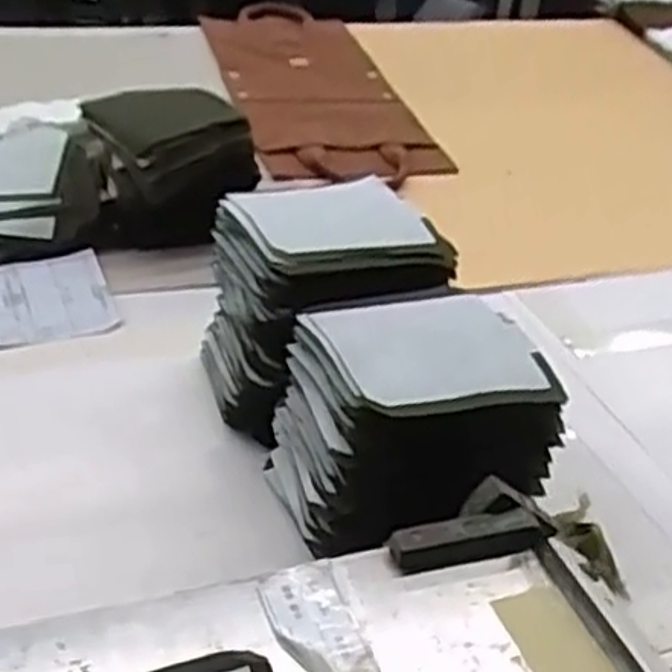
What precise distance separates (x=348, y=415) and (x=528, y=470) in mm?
129

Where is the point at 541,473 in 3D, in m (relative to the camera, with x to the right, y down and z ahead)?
(0.134, 0.089, 0.623)

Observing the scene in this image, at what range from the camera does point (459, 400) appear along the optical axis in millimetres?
584

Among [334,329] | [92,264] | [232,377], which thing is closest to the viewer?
[334,329]

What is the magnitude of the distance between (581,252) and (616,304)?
330 mm

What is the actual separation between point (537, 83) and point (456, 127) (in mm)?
146

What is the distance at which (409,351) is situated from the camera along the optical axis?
1.988 feet

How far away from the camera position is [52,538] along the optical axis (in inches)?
28.13

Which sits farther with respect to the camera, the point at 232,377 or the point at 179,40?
the point at 179,40

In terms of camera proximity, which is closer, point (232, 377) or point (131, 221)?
point (232, 377)

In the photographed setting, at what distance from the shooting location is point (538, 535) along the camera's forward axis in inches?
20.00

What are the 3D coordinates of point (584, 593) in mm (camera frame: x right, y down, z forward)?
(127, 131, 483)

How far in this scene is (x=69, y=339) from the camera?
836mm

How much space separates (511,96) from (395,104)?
198mm

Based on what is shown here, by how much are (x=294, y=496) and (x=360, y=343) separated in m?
0.123

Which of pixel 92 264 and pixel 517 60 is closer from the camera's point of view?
pixel 92 264

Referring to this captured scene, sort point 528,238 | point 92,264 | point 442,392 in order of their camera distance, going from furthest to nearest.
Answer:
point 528,238, point 92,264, point 442,392

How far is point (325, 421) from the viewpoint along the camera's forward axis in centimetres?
61.6

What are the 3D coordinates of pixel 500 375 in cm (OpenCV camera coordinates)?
(10.2, 2.5, 59.6)

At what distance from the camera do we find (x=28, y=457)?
2.455ft

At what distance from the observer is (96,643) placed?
16.89 inches

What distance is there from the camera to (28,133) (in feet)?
3.318

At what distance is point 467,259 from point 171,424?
2.068 feet
